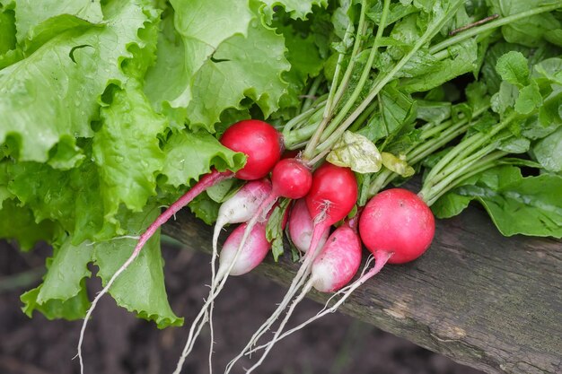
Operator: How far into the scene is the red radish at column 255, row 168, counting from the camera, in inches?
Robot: 16 inches.
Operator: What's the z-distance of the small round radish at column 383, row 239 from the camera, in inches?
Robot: 16 inches.
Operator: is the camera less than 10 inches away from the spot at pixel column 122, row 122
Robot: Nope.
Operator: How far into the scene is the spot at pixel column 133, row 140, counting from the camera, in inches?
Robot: 15 inches.
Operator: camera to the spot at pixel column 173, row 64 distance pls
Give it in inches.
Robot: 16 inches.
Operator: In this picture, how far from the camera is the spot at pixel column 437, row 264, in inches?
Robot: 17 inches.
